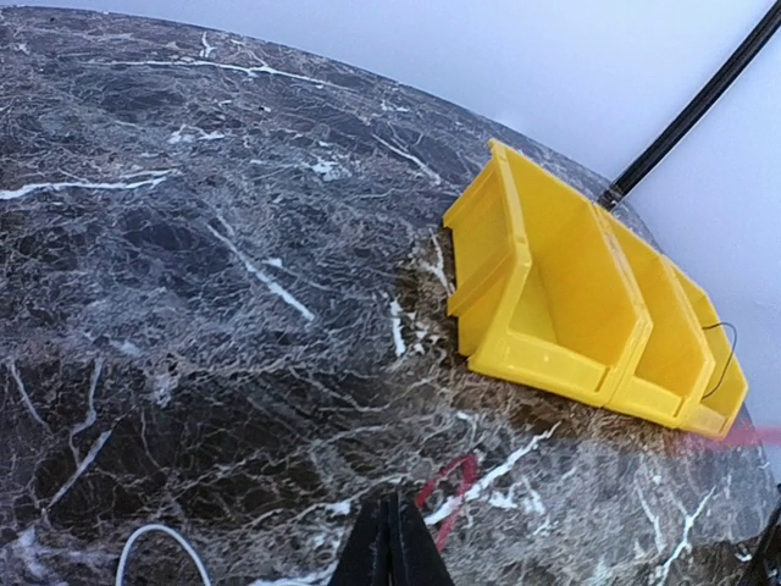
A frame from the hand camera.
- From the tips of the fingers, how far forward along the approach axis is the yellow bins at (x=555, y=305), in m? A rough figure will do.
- Estimated 0.24 meters.
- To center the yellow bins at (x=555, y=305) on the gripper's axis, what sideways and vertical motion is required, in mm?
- The gripper should go 145 millimeters right and 57 millimeters down.
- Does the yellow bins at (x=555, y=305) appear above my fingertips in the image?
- Yes.
